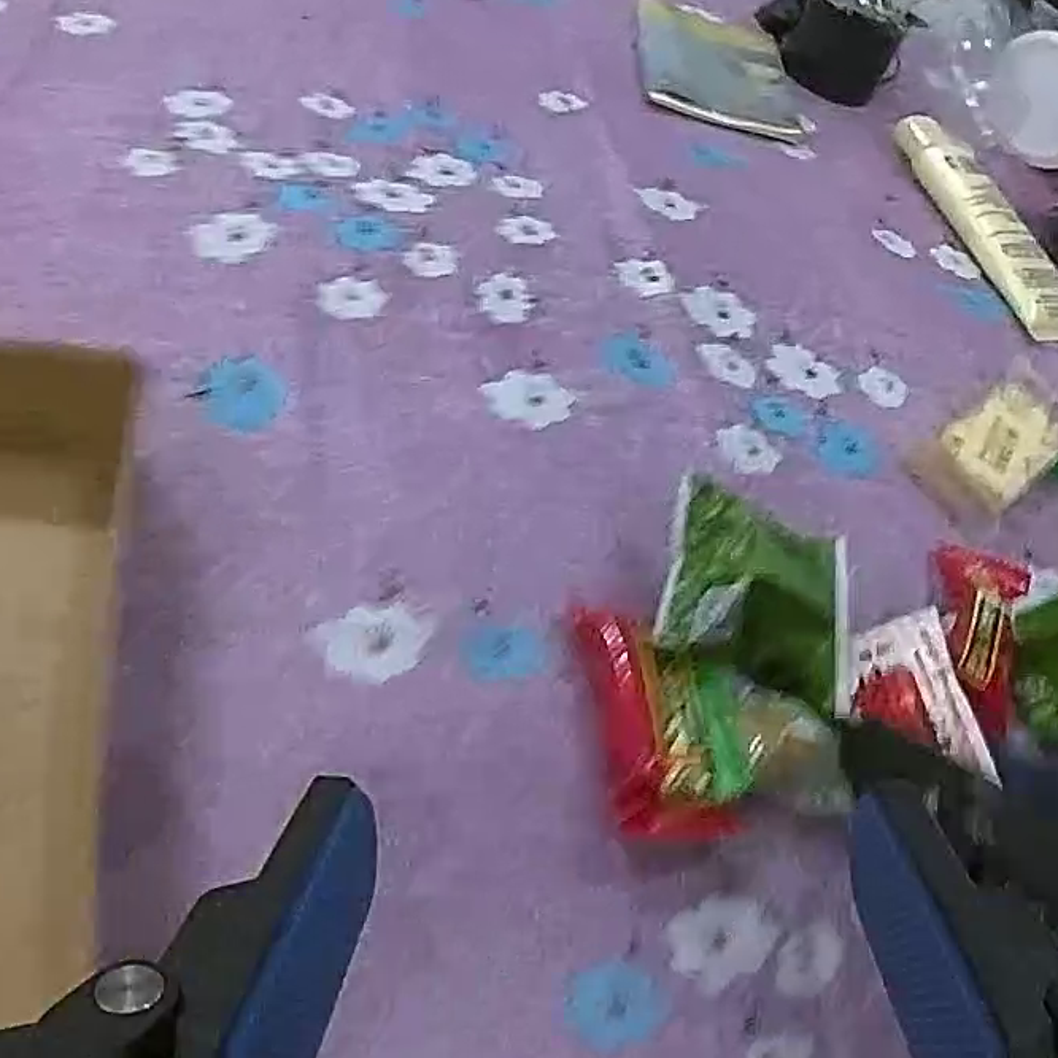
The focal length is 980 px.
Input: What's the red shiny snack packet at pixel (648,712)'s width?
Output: roughly 0.025 metres
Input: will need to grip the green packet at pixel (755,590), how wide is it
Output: It measures about 0.048 metres.
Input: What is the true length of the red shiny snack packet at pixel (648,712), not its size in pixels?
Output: 0.055 metres, roughly.
